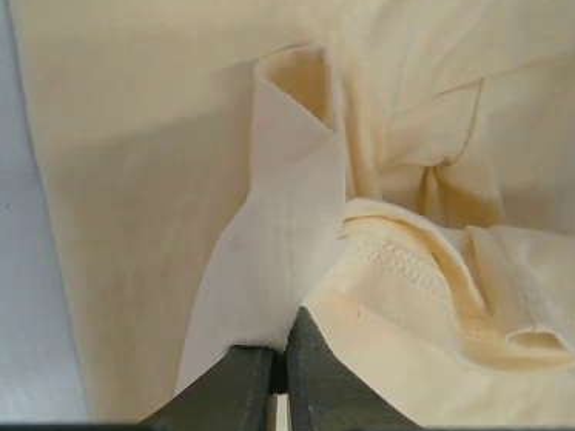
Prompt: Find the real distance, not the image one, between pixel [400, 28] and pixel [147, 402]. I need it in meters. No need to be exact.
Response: Somewhere around 0.18 m.

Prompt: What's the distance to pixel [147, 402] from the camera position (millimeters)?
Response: About 243 mm.

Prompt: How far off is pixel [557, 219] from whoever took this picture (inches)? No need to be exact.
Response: Approximately 12 in.

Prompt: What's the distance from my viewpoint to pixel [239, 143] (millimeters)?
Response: Pixel [239, 143] sits about 238 mm away.

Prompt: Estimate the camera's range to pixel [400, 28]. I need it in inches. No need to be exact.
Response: Estimated at 10 in.

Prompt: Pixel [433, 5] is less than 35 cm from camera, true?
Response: Yes.

